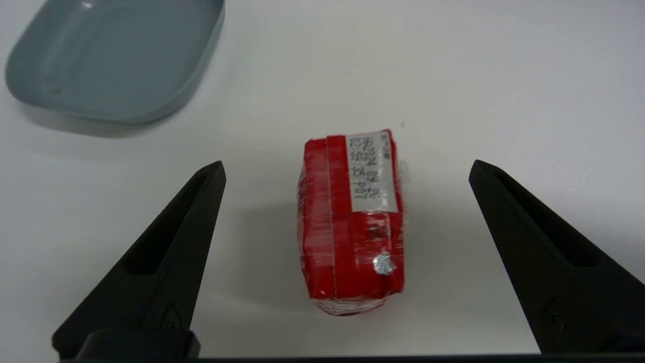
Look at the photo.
Input: Camera distance of the surface at (607,243)? Use centimetres. Digits only.
Output: 16.1
Input: quick check: the surface at (408,168) or the surface at (176,86) closer to cam?
Output: surface at (408,168)
Input: Depth check: is the surface at (24,297) in front of the surface at (370,33) from the camera's point of view? True or false?
Output: true
